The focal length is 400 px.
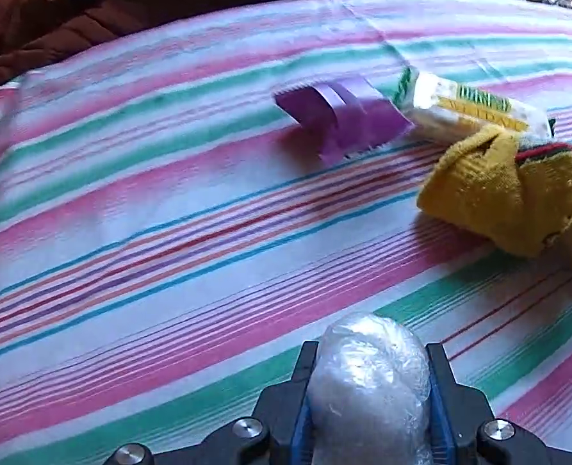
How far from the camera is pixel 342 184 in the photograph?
196mm

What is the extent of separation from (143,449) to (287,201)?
0.450 feet

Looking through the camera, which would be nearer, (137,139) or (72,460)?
(72,460)

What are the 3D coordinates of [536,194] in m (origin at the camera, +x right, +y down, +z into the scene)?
(0.106, -0.018, 0.143)

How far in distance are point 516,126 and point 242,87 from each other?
17.2 cm

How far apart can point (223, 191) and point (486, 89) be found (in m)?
0.204

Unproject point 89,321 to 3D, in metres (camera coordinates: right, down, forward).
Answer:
(-0.088, 0.037, 0.154)

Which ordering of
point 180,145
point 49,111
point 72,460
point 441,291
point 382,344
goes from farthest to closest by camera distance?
point 49,111
point 180,145
point 441,291
point 72,460
point 382,344

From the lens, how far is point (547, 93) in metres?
0.254

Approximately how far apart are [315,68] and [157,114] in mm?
109

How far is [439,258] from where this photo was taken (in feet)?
0.559

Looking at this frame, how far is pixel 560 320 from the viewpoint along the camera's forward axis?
148 mm

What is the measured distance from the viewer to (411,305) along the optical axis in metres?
0.157

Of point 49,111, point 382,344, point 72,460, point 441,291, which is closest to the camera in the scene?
point 382,344

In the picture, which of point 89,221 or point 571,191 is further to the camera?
point 89,221

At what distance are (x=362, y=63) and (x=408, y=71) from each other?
0.040m

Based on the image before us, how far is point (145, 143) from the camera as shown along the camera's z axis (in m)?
0.215

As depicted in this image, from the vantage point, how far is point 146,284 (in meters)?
0.165

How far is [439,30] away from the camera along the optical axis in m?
0.298

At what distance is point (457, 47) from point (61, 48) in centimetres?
38.4

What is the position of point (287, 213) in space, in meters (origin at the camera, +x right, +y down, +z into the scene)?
(0.001, -0.009, 0.186)

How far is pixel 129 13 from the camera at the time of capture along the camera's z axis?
0.353m
